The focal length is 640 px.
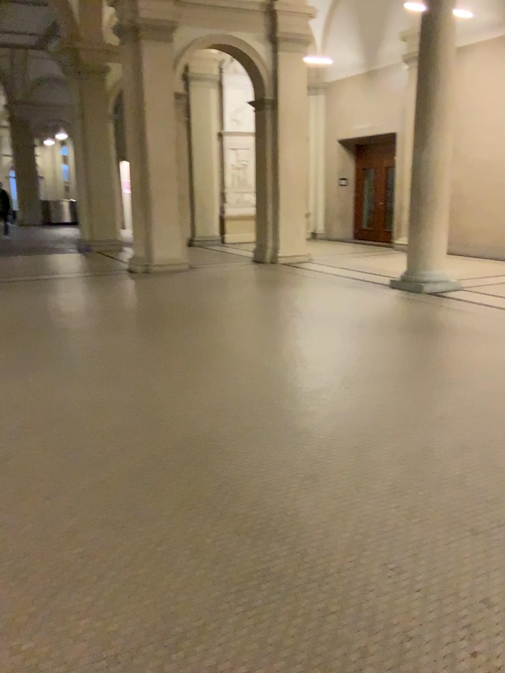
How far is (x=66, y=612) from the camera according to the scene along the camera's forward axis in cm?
231

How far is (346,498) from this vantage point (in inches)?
123

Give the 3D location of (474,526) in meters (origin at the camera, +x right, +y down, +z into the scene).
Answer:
(1.00, 0.85, 2.85)

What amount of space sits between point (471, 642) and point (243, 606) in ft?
2.60

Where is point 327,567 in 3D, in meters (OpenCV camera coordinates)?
(0.30, 0.93, 2.56)

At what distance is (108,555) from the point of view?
267 centimetres

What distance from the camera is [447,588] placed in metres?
2.41

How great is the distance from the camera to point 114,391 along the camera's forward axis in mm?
4858

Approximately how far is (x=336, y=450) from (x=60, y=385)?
2.40 meters

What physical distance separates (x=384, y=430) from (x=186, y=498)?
56.7 inches

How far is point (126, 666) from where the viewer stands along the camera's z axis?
2.05 meters

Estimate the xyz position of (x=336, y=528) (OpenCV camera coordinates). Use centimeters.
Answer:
(38, 87, 286)

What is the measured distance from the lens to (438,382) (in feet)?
16.1

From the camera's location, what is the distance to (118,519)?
2958 millimetres

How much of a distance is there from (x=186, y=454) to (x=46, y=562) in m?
1.18

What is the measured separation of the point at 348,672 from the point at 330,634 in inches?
7.1

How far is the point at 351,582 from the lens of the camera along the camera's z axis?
96.9 inches
